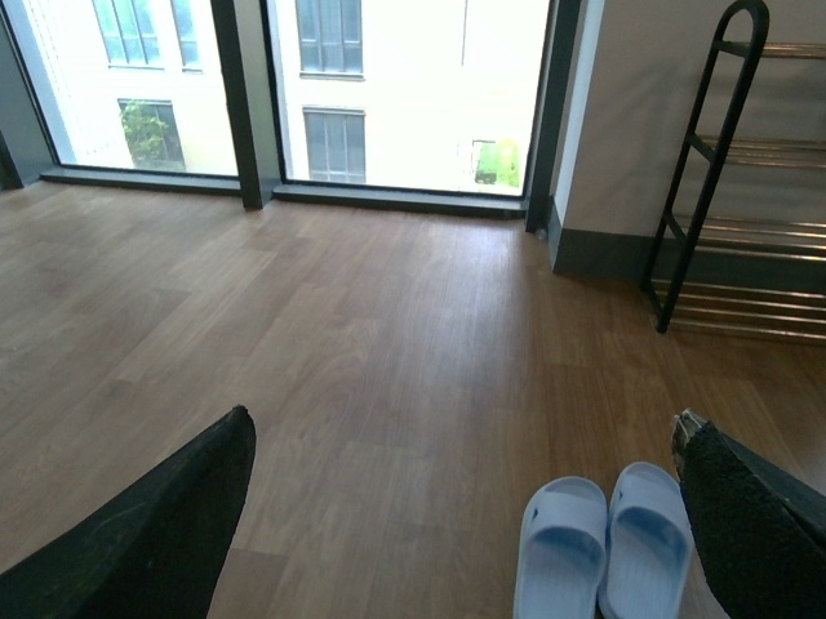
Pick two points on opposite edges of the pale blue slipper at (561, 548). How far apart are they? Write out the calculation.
True size ≈ 9.3 cm
Opposite edges: (521, 545), (604, 553)
Size in pixels = √((604 − 521)² + (553 − 545)²) = 83 px
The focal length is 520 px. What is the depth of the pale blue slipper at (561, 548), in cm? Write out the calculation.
Depth = focal length × true size / size in pixels = 520 × 9.3 / 83 = 58.3 cm
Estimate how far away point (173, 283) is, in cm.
116.2
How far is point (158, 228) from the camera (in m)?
1.409
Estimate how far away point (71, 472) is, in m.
0.709
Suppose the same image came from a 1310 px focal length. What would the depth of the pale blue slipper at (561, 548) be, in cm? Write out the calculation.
Depth = focal length × true size / size in pixels = 1310 × 9.3 / 83 = 146.8 cm
